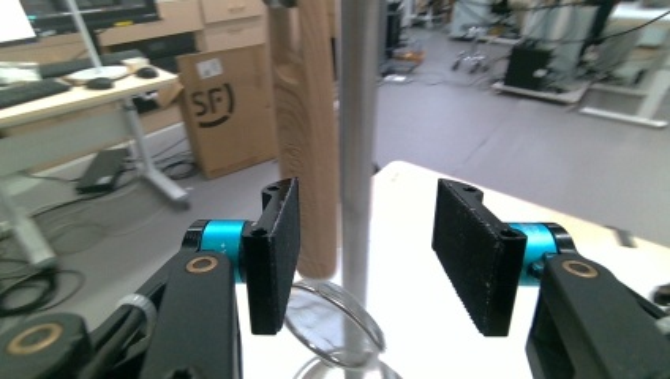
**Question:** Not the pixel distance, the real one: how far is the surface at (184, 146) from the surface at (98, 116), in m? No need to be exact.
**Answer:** 0.7

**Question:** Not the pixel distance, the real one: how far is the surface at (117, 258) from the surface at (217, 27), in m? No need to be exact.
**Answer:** 1.9

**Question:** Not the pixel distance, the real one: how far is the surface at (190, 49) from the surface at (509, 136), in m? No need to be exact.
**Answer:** 2.3

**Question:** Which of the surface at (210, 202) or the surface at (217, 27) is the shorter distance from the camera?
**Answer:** surface at (210, 202)

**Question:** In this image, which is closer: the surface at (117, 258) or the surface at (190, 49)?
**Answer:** surface at (117, 258)

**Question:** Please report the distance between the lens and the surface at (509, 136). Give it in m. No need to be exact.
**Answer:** 2.3

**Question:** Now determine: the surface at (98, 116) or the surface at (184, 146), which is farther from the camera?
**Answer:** surface at (184, 146)

